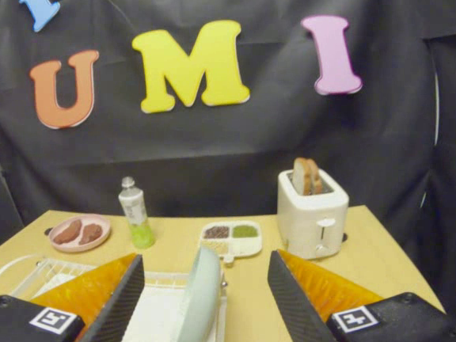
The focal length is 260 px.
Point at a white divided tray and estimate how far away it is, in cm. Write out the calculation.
Pixel: (232, 239)
Endpoints: (203, 244), (262, 239)
Size in the image = √((262 - 203)² + (244 - 239)²) = 59 px
Actual size ≈ 14.6 cm
Distance from the camera = focal length · actual size / size in the image = 260 · 14.6 / 59 = 64.3 cm
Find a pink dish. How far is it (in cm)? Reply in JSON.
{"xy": [79, 233], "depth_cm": 65.4}
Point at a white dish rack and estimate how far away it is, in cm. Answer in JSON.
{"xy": [162, 332], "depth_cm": 31.6}
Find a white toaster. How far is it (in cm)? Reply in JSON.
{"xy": [312, 214], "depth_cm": 46.3}
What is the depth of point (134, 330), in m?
0.32
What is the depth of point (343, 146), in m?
0.73
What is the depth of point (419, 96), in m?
0.64
